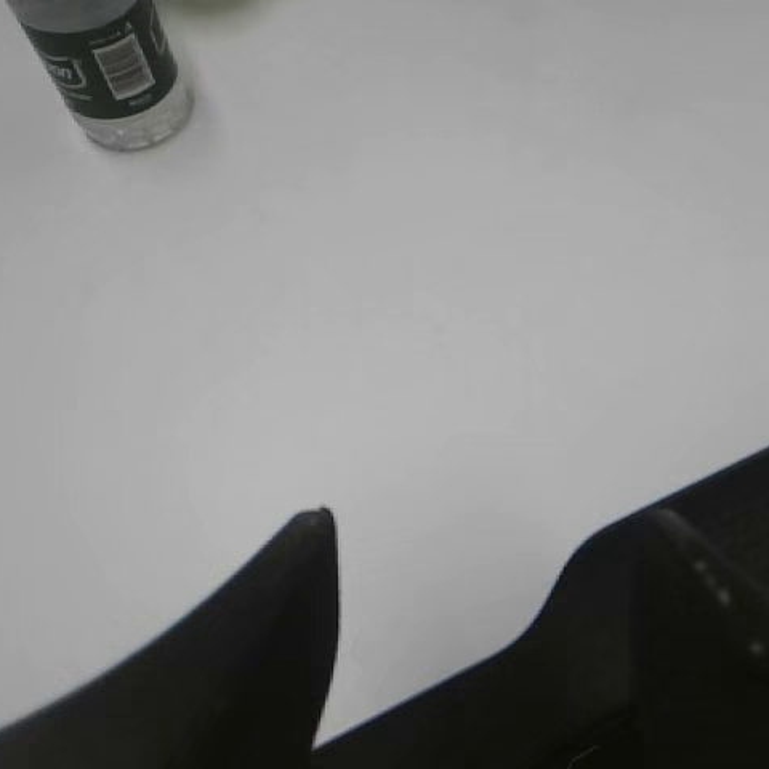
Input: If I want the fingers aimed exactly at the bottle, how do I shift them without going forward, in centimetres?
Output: Aiming the tool tip at the bottle without moving forward requires 16.7 centimetres left and 7.4 centimetres up.
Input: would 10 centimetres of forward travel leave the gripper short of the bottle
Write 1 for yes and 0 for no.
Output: 1
